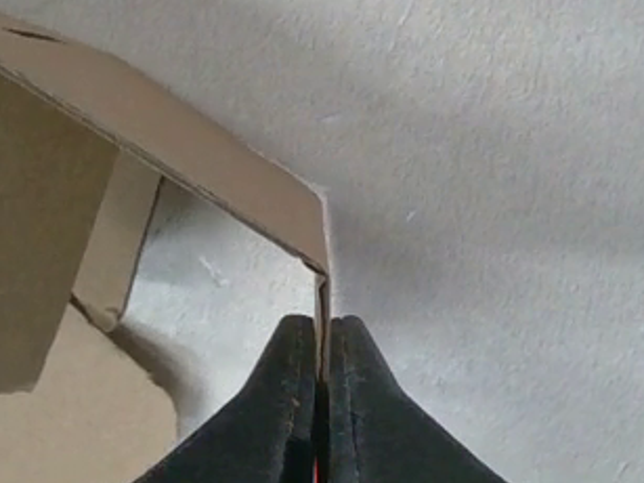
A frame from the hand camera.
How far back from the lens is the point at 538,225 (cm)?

20.3

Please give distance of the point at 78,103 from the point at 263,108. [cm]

6.9

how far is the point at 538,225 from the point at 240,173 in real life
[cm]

7.0

